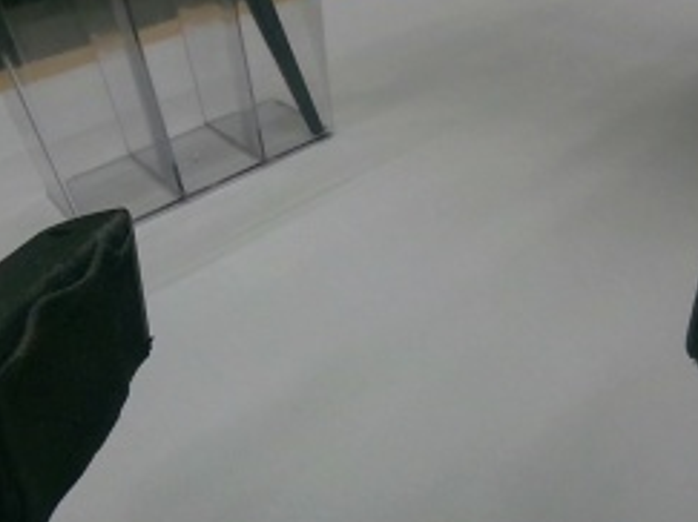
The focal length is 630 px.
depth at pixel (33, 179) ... 29.9 centimetres
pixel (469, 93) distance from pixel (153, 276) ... 19.7 centimetres
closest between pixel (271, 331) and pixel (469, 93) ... Pixel (271, 331)
